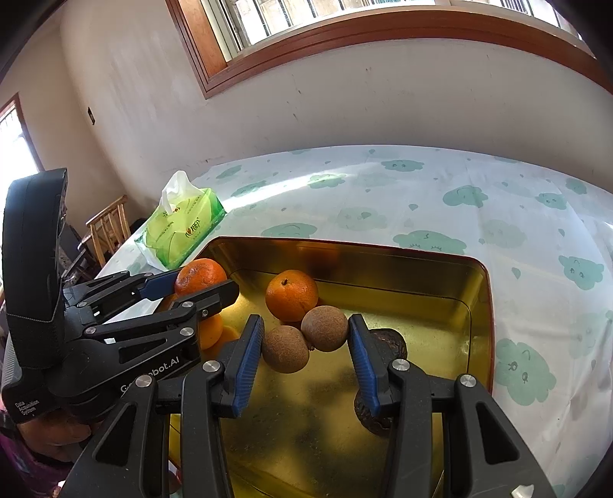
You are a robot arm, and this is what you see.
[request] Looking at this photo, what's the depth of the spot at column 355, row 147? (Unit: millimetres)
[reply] 414 millimetres
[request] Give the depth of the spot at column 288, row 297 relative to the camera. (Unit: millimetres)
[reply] 172 millimetres
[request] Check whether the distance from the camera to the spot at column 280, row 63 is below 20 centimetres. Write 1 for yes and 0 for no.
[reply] 0
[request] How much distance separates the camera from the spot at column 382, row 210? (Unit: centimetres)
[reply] 25.8 centimetres
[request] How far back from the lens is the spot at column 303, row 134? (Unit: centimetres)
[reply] 58.7 centimetres
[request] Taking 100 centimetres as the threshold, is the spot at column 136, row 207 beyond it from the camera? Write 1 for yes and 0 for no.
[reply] 1
